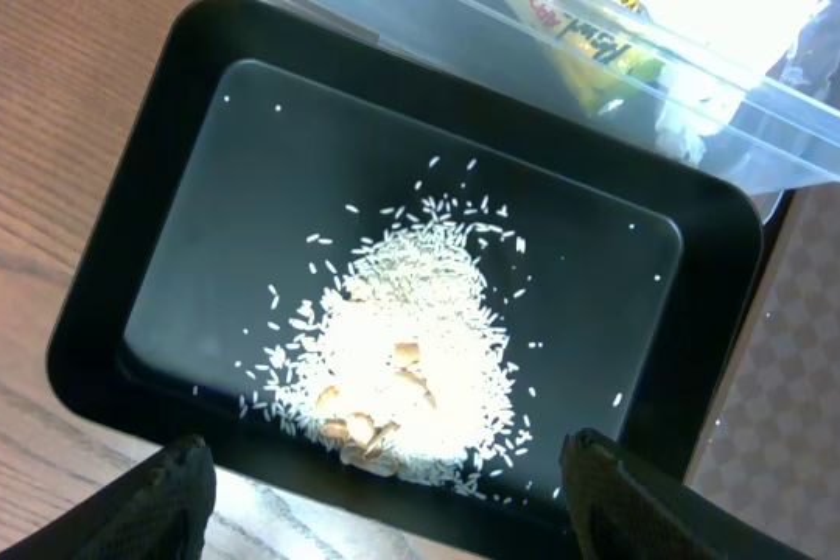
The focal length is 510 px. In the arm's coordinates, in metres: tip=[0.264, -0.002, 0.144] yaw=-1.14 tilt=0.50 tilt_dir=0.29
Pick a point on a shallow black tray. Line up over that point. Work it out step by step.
Shallow black tray: pixel (184, 259)
Going straight down, the gripper lands at: (357, 363)
Offset right in the picture ~ -0.084 m
Offset up in the picture ~ 0.050 m
Picture right, in the arm's axes = (cos(yaw), sin(yaw)) = (cos(-1.14), sin(-1.14)) = (0.418, -0.909)
Picture up, in the arm's axes = (-sin(yaw), cos(yaw)) = (0.909, 0.418)
Move = offset right * picture right + offset up * picture up = -0.084 * (0.418, -0.909) + 0.050 * (0.909, 0.418) = (0.010, 0.097) m
Goal = tip + move = (0.264, -0.002) + (0.010, 0.097) = (0.274, 0.095) m
Distance to move = sqrt(0.010**2 + 0.097**2) = 0.098 m
Already lined up (within 0.02 m)? 0.098 >= 0.02, so no
